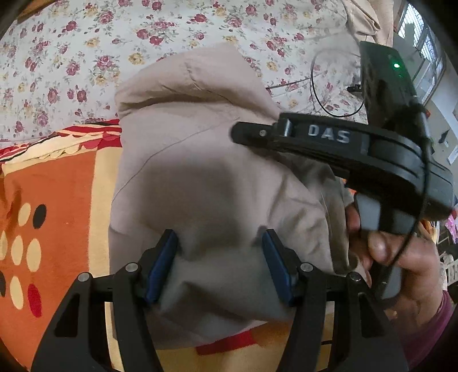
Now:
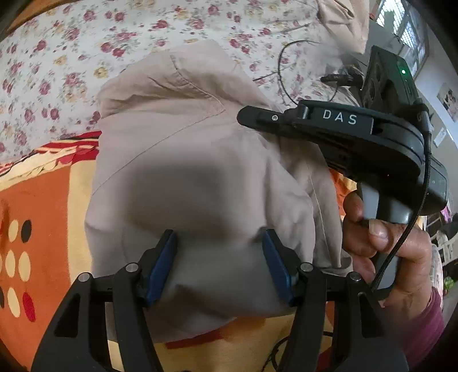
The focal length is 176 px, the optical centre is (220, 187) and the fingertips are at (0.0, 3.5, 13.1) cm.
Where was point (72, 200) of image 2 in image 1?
[96, 188]
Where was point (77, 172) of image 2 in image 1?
[103, 159]
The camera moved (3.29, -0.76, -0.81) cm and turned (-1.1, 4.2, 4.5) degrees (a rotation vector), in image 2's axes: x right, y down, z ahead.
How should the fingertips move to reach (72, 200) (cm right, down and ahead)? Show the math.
Match in image 1: (96, 188)
Lens distortion: too large to triangulate
Estimated depth ≈ 16.0 cm
Right of the camera ≈ -18.3 cm
Down from the camera ≈ 1.6 cm
From the fingertips = (right, down, depth) - fingertips = (-18.3, 1.6, 16.0) - (0.0, 3.5, 13.1) = (-18.3, -1.9, 2.9) cm
Between the fingers? no
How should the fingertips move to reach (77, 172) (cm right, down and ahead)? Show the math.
Match in image 1: (103, 159)
Lens distortion: too large to triangulate
Estimated depth ≈ 19.1 cm
Right of the camera ≈ -20.5 cm
Down from the camera ≈ -2.2 cm
From the fingertips = (right, down, depth) - fingertips = (-20.5, -2.2, 19.1) - (0.0, 3.5, 13.1) = (-20.5, -5.7, 6.0) cm
Between the fingers? no
